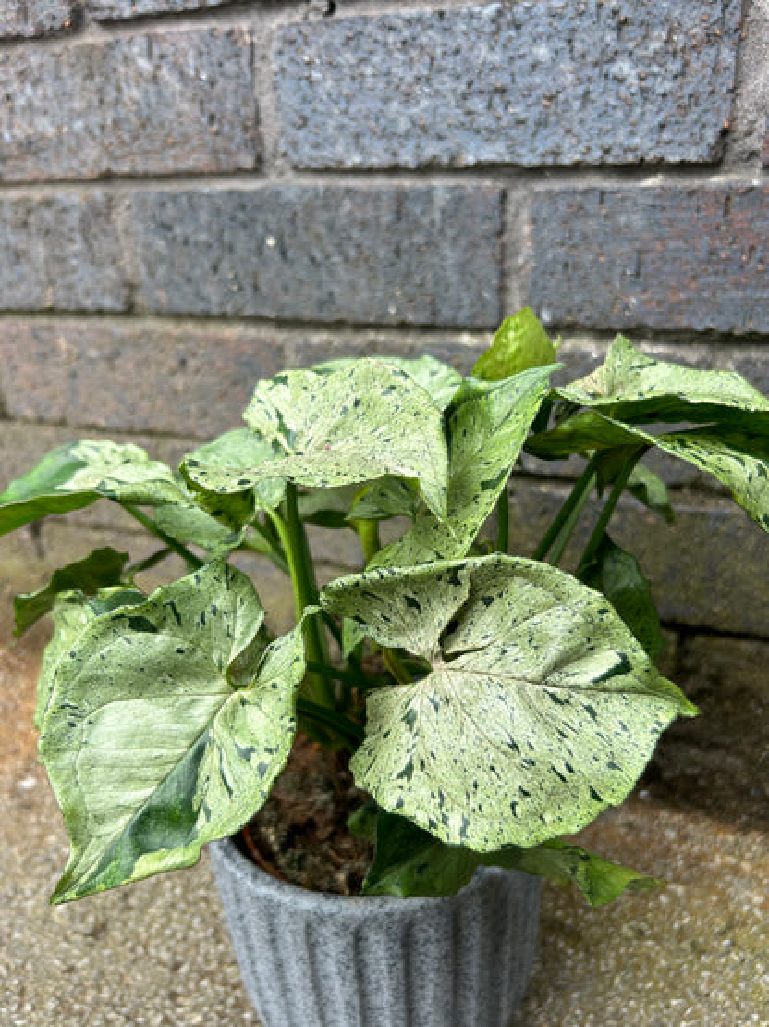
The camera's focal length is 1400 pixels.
[request] So how much further back is the gray brick at x=322, y=252 than the green and white speckled leaf at x=503, y=700, then in cm?
[reply] Close to 28.1 cm.
[request] What depth would a depth sensor at the camera report for the plant stalk at x=304, y=594 in cm?
[reply] Its depth is about 59.3 cm.
[request] Which is closer to where the photo was taken from, the gray ceramic pot at x=379, y=952 or point x=4, y=748?
[reply] The gray ceramic pot at x=379, y=952 is in front.
